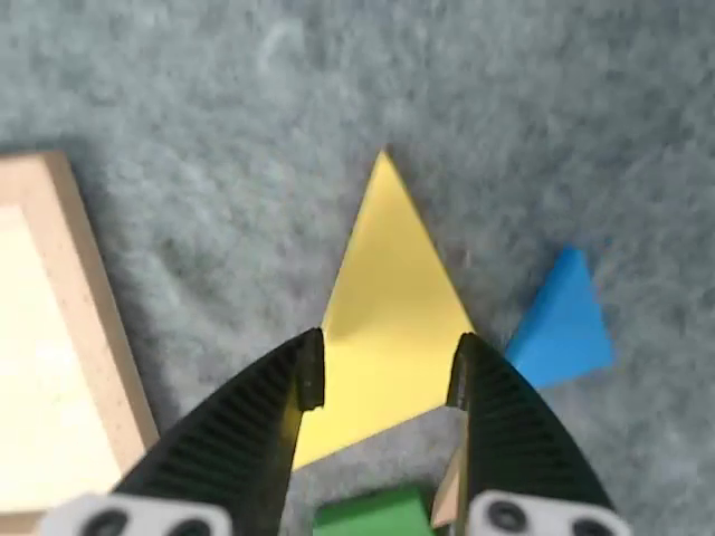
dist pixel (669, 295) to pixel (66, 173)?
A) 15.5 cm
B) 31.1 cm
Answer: A) 15.5 cm
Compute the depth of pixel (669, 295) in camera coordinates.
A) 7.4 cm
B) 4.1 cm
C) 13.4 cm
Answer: C) 13.4 cm
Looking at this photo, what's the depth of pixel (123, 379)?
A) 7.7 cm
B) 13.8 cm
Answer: B) 13.8 cm
